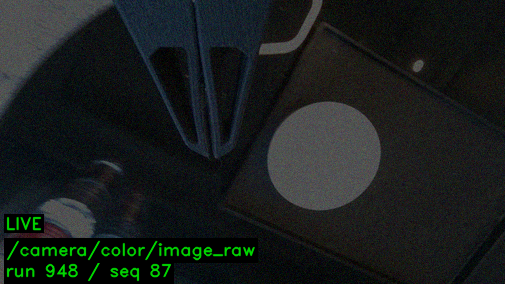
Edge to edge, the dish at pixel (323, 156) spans 12.4 centimeters.
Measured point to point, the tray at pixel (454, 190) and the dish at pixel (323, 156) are 19.7 centimeters apart.
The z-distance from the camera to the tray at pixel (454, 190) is 41.4 centimeters.
